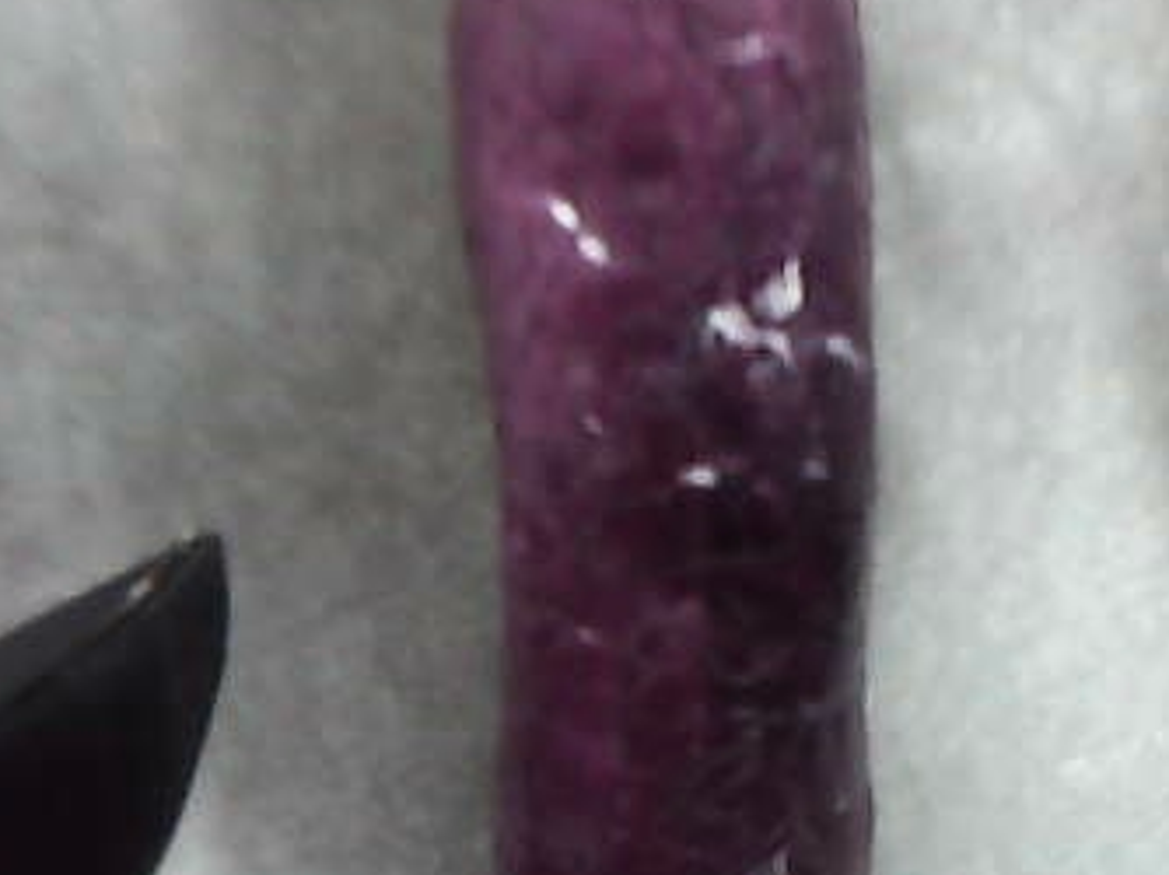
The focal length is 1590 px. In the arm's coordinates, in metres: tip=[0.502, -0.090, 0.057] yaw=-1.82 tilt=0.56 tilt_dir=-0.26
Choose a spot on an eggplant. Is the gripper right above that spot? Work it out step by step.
Eggplant: pixel (677, 470)
Spot straight below the gripper: (767, 578)
Error right in the image ~ -0.008 m
Error up in the image ~ 0.009 m
Image right, in the arm's axes = (cos(yaw), sin(yaw)) = (cos(-1.82), sin(-1.82)) = (-0.247, -0.969)
Image up, in the arm's axes = (-sin(yaw), cos(yaw)) = (0.969, -0.247)
Move = error right * image right + error up * image up = -0.008 * (-0.247, -0.969) + 0.009 * (0.969, -0.247) = (0.011, 0.006) m
Goal = tip + move = (0.502, -0.090) + (0.011, 0.006) = (0.513, -0.084) m
Length of the move = sqrt(0.011**2 + 0.006**2) = 0.013 m
Lined up (within 0.02 m)? 0.013 < 0.02, so yes
